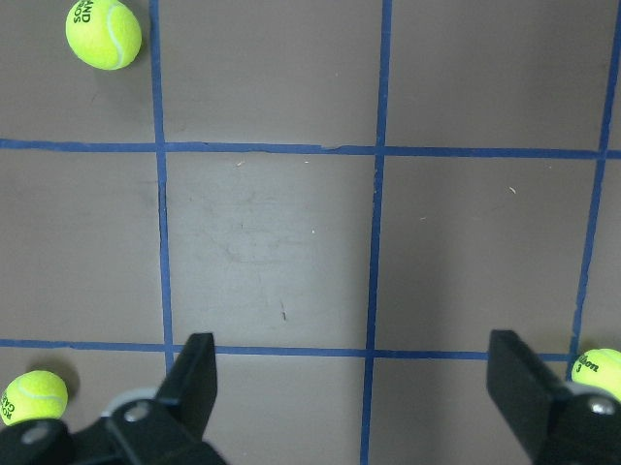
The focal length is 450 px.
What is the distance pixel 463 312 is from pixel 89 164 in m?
0.455

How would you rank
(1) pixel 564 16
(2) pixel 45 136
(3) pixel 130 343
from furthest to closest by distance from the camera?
(3) pixel 130 343 → (2) pixel 45 136 → (1) pixel 564 16

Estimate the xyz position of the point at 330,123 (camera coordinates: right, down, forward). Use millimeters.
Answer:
(13, -115, 487)

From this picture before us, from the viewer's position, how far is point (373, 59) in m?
0.474

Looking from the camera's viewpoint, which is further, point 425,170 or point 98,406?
point 98,406

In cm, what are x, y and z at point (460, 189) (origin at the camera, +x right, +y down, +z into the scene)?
(15.6, -4.6, 50.0)

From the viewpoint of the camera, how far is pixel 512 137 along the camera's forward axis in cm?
48.8

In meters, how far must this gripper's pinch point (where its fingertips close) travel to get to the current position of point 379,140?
0.362

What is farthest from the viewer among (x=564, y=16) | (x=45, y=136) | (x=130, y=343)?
(x=130, y=343)

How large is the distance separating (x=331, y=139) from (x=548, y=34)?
0.814ft

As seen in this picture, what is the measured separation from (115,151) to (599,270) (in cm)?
55.9

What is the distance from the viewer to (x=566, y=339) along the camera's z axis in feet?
1.750

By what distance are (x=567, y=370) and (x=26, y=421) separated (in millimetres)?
586

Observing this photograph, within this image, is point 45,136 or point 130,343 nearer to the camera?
point 45,136

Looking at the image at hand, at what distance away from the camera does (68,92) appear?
0.485 metres

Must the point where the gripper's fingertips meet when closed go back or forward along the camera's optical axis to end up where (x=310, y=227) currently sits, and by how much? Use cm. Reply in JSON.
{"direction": "forward", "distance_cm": 35.2}

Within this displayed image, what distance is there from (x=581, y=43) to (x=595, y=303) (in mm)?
289

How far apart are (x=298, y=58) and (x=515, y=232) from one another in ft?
1.000

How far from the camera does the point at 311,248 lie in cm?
51.6

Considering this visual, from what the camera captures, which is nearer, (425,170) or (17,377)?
(425,170)

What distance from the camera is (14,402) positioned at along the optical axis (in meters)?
0.493

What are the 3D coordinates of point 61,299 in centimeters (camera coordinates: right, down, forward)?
(-30.2, 8.2, 53.2)

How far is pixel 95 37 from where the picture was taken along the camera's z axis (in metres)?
0.416

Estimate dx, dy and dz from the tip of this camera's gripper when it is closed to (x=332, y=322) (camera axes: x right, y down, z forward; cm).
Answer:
(0.5, 6.9, 37.4)

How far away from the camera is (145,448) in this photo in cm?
8.6

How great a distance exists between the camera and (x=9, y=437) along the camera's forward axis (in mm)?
91

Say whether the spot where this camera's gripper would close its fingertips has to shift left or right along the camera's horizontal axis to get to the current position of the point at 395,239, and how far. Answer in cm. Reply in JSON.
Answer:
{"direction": "right", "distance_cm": 7.5}
